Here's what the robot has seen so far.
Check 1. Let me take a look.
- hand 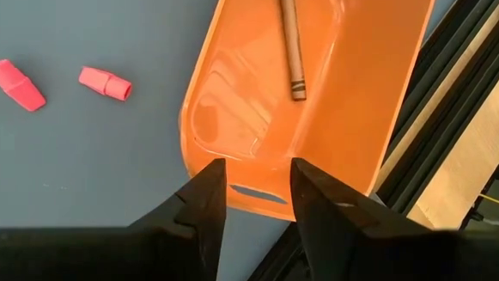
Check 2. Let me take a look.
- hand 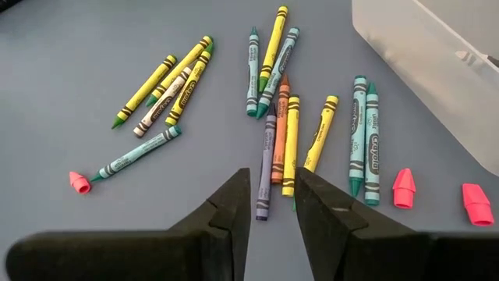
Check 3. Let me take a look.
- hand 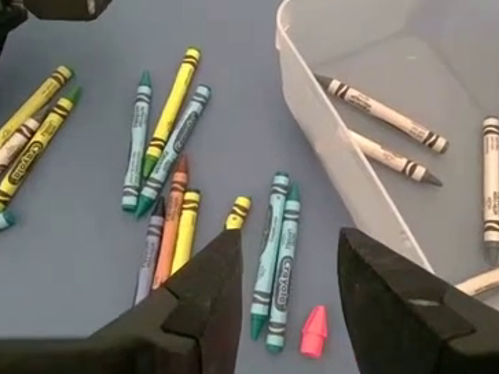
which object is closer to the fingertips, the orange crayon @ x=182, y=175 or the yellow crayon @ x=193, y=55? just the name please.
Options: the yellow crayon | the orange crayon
the orange crayon
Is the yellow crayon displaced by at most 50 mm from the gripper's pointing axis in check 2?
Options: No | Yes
Yes
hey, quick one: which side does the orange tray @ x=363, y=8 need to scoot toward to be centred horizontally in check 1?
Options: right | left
left
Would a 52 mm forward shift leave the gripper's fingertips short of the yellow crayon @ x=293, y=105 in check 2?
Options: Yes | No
Yes
